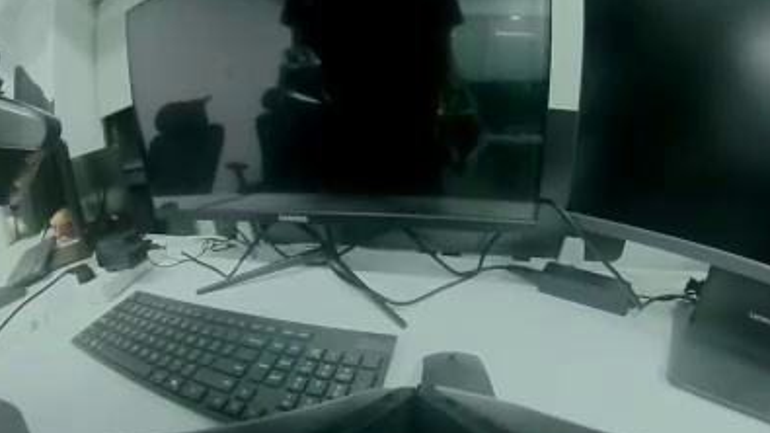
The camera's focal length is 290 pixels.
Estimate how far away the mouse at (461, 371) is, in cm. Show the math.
Real span ≈ 6.0 cm
Endpoints: (423, 364), (488, 376)
Span in pixels = √((488 - 423)² + (376 - 364)²) = 66 px
Depth = focal length · real span / span in pixels = 290 · 6.0 / 66 = 26.4 cm
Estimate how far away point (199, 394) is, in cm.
21.2
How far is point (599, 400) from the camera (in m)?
0.227
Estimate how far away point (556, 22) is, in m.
0.257
